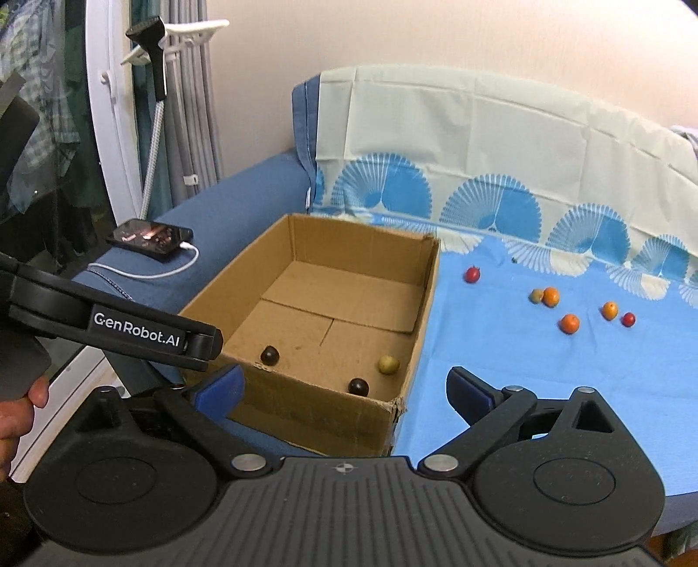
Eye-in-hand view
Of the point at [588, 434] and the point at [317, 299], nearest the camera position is the point at [588, 434].
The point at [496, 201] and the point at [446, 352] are 46.2cm apart.
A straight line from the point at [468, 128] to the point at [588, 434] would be 80.2cm long.
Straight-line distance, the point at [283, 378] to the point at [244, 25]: 114.3cm.
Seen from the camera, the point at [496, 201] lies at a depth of 74.0cm.
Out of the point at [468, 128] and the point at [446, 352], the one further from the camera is the point at [468, 128].
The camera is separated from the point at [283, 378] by 29.8cm.
